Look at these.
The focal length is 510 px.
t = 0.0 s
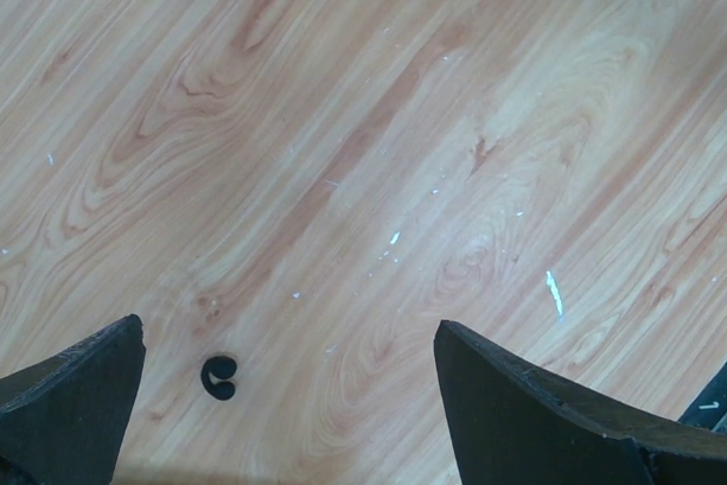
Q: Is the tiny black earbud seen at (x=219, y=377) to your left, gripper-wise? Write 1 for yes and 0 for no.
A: 1
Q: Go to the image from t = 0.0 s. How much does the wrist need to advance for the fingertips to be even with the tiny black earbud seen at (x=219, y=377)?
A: ~6.5 cm
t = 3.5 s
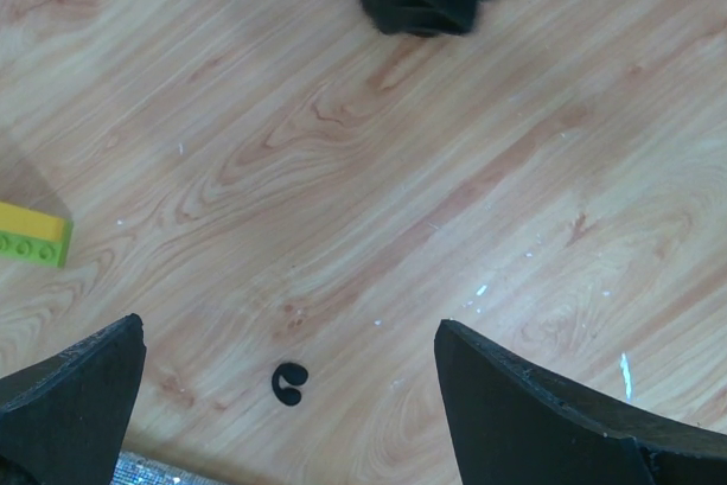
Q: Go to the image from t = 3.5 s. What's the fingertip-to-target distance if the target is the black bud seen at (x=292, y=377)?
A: ~18.4 cm
